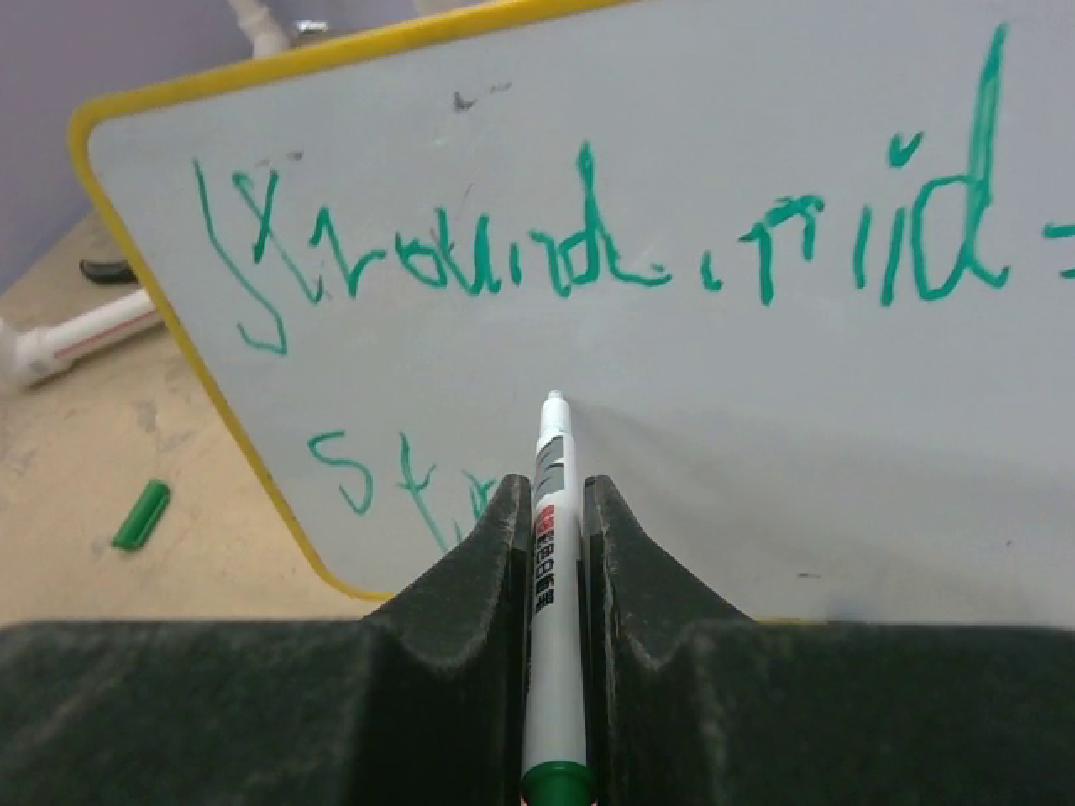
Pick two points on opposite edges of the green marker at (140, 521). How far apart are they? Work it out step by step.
Real size ≈ 4.2 cm
Edge pixels: (123, 550), (165, 483)
Size in the image = sqrt((165 - 123)^2 + (550 - 483)^2) = 79 px
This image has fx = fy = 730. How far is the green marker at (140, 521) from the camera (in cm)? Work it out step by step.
Depth = focal length * real size / size in the image = 730 * 4.2 / 79 = 38.8 cm
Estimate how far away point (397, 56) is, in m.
0.17
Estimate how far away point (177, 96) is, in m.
0.19
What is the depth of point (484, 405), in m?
0.23
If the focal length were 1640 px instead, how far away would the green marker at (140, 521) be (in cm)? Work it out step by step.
Depth = focal length * real size / size in the image = 1640 * 4.2 / 79 = 87.2 cm
